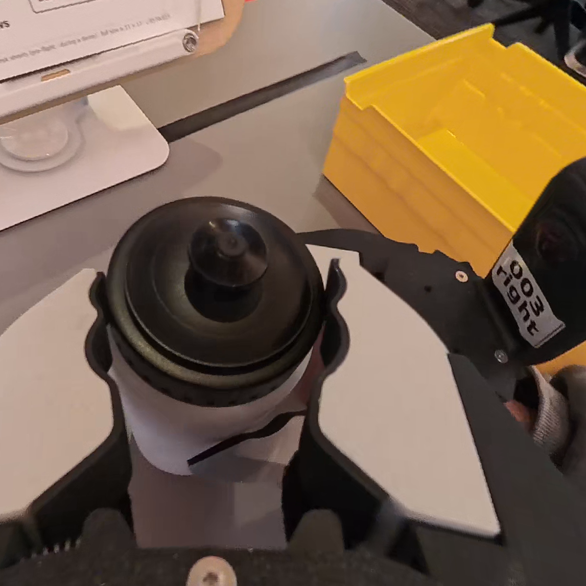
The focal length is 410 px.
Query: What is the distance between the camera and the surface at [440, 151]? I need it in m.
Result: 0.511 metres.
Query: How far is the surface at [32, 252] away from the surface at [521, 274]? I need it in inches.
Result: 13.2 inches.
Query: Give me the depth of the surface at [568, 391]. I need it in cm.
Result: 27.3 centimetres.
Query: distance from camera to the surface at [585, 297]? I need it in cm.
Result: 15.5 centimetres.
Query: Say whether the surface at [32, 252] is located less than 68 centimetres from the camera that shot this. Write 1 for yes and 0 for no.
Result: 1
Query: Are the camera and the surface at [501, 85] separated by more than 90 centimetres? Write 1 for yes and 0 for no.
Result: 0
